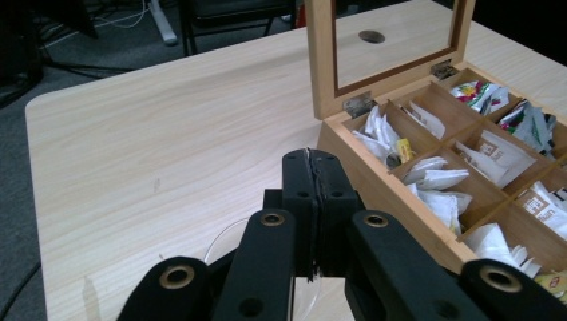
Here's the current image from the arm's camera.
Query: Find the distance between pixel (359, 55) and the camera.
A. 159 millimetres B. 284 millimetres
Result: B. 284 millimetres
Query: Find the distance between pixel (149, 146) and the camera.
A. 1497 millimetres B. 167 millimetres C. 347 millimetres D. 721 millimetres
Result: C. 347 millimetres
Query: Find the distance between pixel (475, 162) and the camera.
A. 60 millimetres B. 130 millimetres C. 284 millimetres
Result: C. 284 millimetres
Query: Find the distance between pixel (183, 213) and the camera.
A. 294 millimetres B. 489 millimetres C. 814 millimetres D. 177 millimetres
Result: A. 294 millimetres
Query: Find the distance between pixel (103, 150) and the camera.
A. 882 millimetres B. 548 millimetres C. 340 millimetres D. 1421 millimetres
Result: C. 340 millimetres
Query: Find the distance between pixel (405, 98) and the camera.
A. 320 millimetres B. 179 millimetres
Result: A. 320 millimetres
